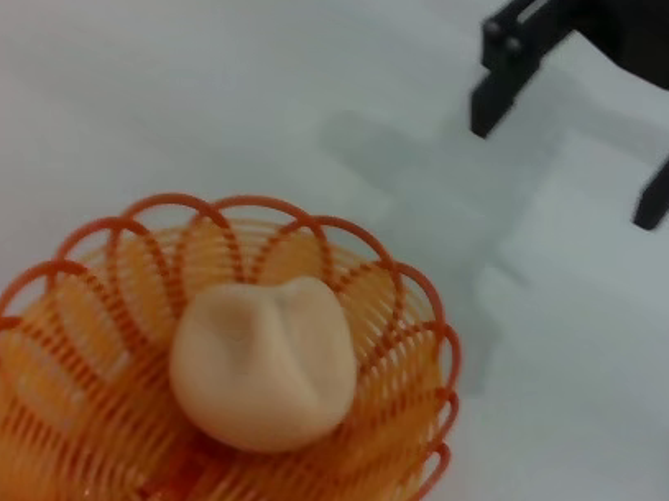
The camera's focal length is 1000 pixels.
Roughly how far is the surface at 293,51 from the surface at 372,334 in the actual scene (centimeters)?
21.8
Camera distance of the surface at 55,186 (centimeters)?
38.4
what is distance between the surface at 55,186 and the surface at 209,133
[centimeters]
8.1
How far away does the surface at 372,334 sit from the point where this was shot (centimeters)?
35.0
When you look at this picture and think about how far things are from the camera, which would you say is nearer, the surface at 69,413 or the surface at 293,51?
surface at 69,413
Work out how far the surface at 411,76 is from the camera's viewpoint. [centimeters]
54.3
